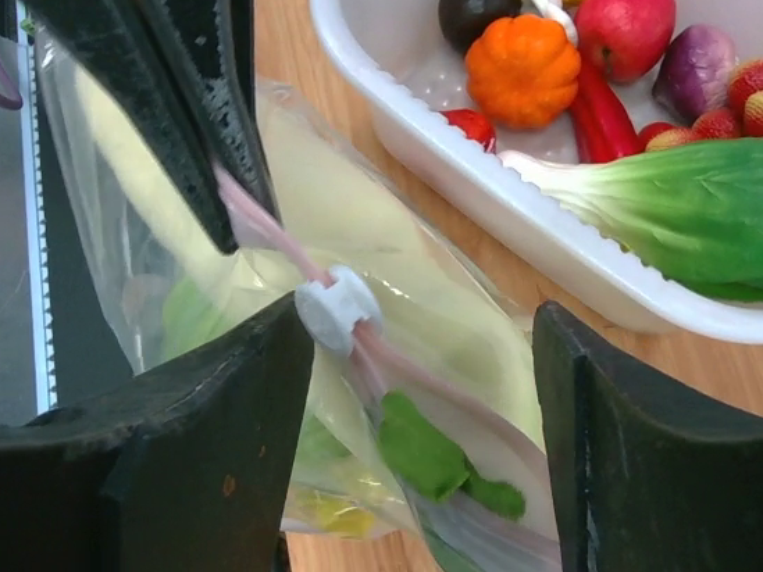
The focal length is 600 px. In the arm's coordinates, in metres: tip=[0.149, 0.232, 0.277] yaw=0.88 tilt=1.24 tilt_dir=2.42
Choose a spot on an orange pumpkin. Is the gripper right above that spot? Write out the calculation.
Orange pumpkin: at (523, 60)
Where the gripper would land: (402, 402)
Gap right in the image ≈ 0.074 m
Gap up in the image ≈ 0.216 m
Image right, in the arm's axes = (cos(yaw), sin(yaw)) = (cos(0.88), sin(0.88)) = (0.637, 0.771)
Image up, in the arm's axes = (-sin(yaw), cos(yaw)) = (-0.771, 0.637)
Move = gap right × image right + gap up × image up = 0.074 × (0.637, 0.771) + 0.216 × (-0.771, 0.637) = (-0.119, 0.195) m
New position = tip + move = (0.149, 0.232) + (-0.119, 0.195) = (0.030, 0.427) m
Distance to move = √((-0.119)² + 0.195²) = 0.228 m
Lined up (within 0.02 m)? 0.228 ≥ 0.02, so no
